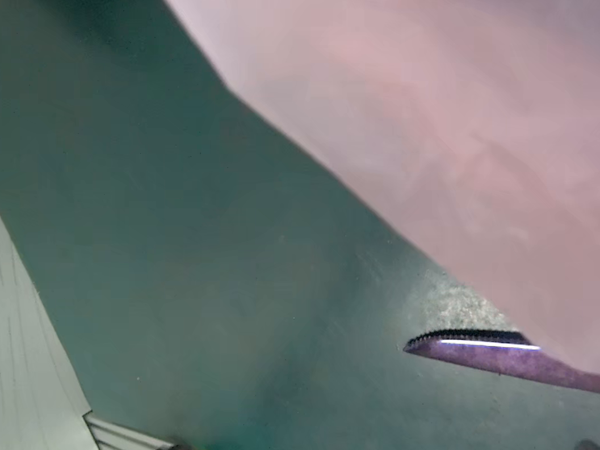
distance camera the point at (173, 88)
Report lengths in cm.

Approximately 27.3 cm

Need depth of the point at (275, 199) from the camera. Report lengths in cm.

Approximately 23.8 cm

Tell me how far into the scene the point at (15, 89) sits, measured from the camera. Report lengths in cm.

Approximately 44.1 cm

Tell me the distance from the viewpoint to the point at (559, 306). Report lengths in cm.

Approximately 13.6 cm

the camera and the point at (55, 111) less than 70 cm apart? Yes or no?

Yes

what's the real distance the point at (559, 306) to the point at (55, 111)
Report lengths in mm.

Approximately 429 mm

